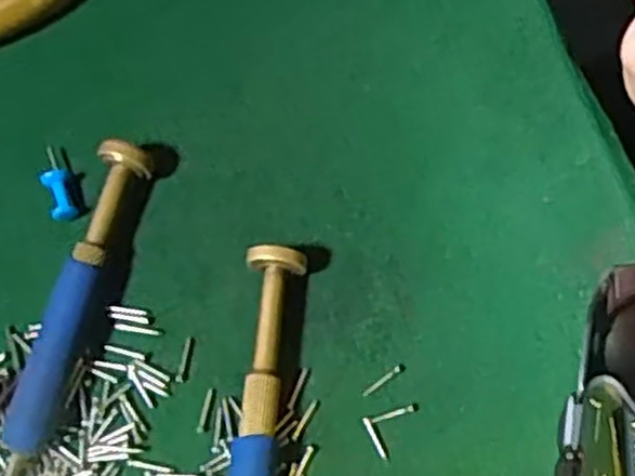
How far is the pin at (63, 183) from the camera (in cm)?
23.3
